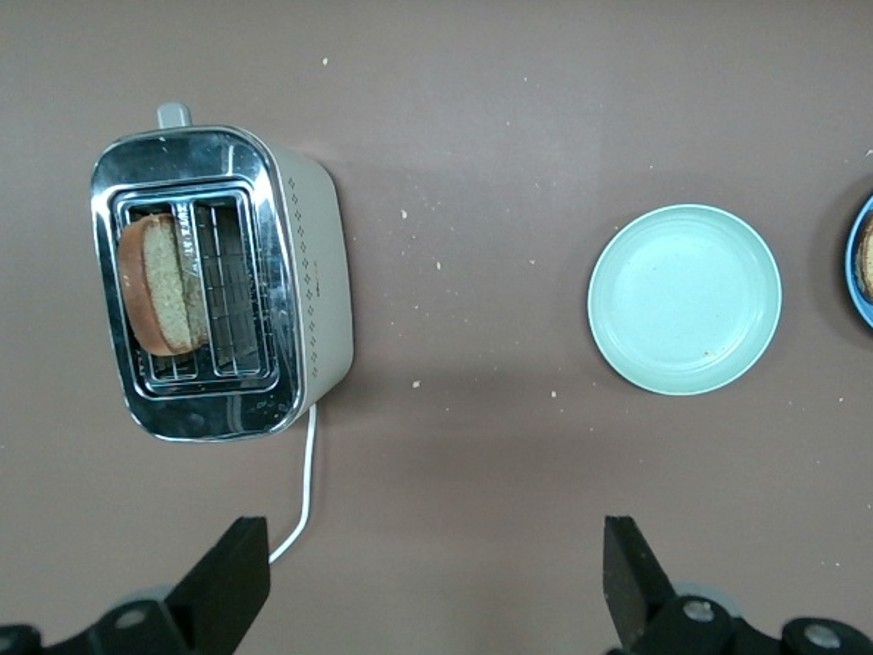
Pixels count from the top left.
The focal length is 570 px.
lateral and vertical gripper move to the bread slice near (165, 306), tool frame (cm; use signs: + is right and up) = -21.4, +4.6
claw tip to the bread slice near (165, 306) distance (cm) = 33.2
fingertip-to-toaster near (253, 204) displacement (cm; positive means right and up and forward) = -15.8, +12.1, +27.7
